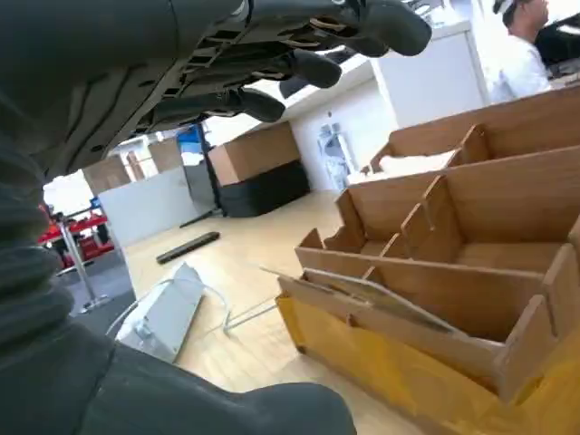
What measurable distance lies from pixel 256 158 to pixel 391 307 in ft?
3.146

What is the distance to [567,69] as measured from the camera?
6.490 feet

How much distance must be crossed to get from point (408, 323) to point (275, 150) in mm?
981

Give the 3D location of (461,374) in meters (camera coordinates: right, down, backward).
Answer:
(0.070, 0.064, -0.151)

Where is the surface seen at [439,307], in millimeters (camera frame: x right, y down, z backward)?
(76, 46, -190)

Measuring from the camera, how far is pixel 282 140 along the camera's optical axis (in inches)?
44.26

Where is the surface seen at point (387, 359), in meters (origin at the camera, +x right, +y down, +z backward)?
(0.051, 0.075, -0.199)

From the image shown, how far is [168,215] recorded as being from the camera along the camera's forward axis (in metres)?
1.572

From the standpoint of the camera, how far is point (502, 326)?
0.161 metres

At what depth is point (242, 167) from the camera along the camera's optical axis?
1.092 meters

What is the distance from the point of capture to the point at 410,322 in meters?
0.169

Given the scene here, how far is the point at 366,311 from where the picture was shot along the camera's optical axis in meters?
0.199

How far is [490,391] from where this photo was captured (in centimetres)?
13.9

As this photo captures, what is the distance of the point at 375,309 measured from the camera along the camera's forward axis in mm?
192
